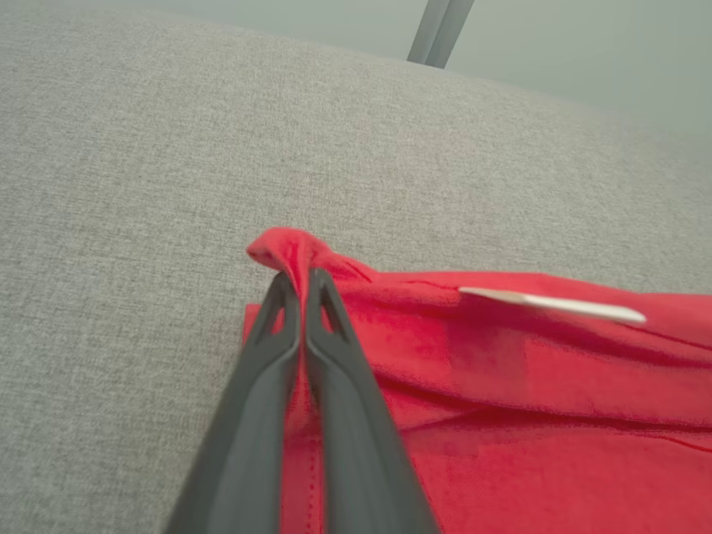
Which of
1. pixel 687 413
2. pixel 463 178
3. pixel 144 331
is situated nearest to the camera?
pixel 144 331

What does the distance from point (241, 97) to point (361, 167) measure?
0.288 feet

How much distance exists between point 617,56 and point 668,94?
0.439ft

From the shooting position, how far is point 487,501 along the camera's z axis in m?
0.126

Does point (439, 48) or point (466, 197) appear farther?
point (439, 48)

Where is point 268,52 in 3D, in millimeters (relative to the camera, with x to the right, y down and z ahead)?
(-65, -161, 297)

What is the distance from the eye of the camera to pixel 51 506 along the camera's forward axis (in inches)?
3.83

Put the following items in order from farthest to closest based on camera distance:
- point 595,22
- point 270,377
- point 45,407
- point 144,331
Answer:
1. point 595,22
2. point 144,331
3. point 45,407
4. point 270,377

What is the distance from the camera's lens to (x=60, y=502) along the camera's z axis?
99mm

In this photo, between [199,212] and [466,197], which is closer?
[199,212]

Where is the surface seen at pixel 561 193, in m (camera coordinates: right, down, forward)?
(0.118, -0.043, 0.257)

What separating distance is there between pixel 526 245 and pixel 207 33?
0.273 metres

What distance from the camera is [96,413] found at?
113 millimetres

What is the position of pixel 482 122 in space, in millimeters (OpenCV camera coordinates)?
(87, -100, 299)

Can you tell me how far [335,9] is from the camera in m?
0.601

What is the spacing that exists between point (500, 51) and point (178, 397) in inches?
29.50

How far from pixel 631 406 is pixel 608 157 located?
22.2cm

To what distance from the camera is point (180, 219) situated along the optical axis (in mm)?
164

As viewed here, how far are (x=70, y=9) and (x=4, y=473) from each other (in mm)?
334

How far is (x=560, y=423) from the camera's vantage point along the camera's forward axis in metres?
0.148

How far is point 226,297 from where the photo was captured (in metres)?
0.148

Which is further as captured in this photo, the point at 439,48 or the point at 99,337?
the point at 439,48

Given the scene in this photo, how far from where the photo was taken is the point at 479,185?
9.43 inches
